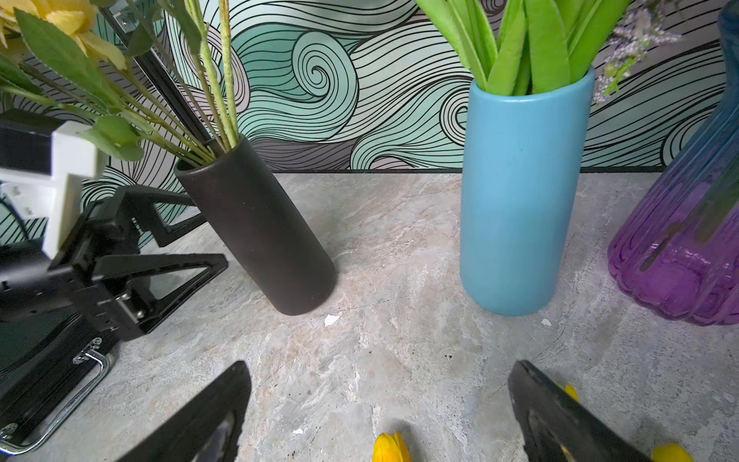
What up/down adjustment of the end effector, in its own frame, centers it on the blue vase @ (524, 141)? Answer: up by 5.9 cm
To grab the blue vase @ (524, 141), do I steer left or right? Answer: right
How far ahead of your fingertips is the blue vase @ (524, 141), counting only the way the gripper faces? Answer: 11.5 cm
